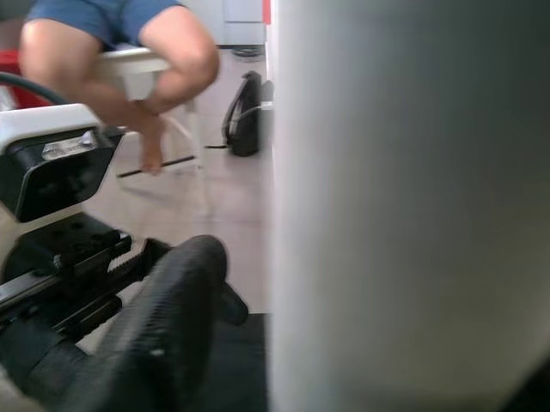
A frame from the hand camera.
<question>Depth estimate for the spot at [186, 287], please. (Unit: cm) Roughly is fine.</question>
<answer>7cm</answer>
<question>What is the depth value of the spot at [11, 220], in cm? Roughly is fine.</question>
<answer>16cm</answer>
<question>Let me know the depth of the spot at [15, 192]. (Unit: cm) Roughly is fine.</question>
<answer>15cm</answer>
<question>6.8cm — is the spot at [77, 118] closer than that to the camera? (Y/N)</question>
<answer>N</answer>
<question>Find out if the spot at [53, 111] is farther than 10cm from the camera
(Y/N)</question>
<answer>Y</answer>
